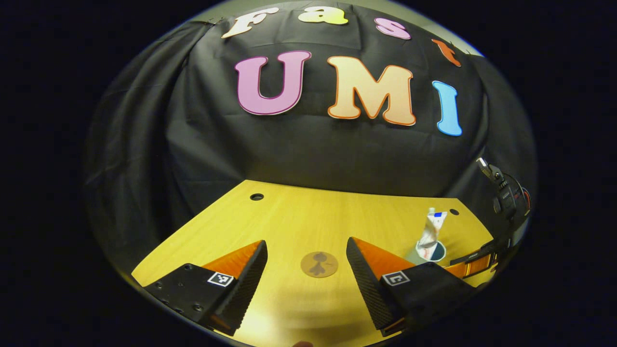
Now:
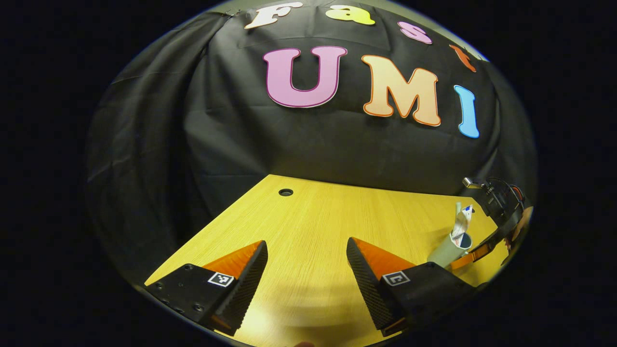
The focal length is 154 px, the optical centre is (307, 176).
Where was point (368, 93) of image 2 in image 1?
[334, 95]
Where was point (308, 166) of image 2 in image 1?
[279, 171]
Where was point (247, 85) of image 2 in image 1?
[220, 94]
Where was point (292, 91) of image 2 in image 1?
[259, 99]
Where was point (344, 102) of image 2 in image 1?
[311, 107]
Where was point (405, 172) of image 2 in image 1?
[379, 174]
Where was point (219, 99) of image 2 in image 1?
[197, 109]
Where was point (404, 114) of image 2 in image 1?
[372, 115]
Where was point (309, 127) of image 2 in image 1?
[277, 133]
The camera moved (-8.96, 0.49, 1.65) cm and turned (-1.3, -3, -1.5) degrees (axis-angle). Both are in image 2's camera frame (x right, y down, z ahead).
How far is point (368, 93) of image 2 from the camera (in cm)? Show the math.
Same point in image 1: (334, 95)
Lens distortion: too large to triangulate
Depth by eye ≈ 45.5 cm
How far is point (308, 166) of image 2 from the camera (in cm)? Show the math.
Same point in image 1: (279, 171)
Lens distortion: small
Corrected for the turn = (279, 171) rotated by (1.3, 3, 1.5) degrees = (287, 167)
Disparity in x = 287 − 308 = -21 px
Pixels from centre = 287 − 307 = -20 px
Depth = (focal length × move right − pixels from centre × move ahead) / disparity = (154 × (-8.96) − (-20) × 1.65) / (-21) = (-1379.84 − (-33)) / (-21) = -1346.84 / (-21) = 64.1 cm
